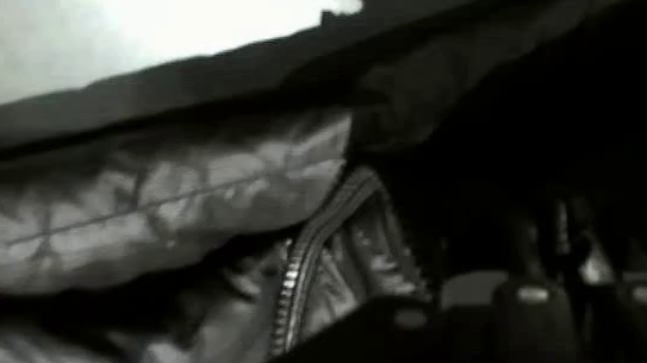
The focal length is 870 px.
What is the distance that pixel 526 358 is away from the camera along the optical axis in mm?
103

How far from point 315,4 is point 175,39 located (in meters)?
0.04

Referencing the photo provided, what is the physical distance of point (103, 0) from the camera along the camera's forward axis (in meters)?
0.21

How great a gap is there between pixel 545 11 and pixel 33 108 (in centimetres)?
12.7

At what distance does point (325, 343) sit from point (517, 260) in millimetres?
45

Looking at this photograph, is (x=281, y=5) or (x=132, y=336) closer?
(x=281, y=5)

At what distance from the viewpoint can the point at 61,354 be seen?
10.01 inches

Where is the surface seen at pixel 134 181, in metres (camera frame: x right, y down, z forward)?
(-0.049, 0.000, 0.230)

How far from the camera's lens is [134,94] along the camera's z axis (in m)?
0.22

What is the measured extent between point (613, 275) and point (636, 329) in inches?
0.80

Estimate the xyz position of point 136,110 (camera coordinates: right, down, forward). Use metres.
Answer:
(-0.047, -0.018, 0.223)

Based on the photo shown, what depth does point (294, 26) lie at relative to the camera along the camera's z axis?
217 mm

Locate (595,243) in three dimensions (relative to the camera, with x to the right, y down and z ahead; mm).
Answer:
(46, 11, 146)

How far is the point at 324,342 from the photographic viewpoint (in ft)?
0.38

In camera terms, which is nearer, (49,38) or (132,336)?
(49,38)

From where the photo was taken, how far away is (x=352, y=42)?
222 millimetres

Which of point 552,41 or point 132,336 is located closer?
point 552,41

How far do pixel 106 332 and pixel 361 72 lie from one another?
4.15 inches

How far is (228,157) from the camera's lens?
0.739ft

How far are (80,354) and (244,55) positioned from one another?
0.10 meters

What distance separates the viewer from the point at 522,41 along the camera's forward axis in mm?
214
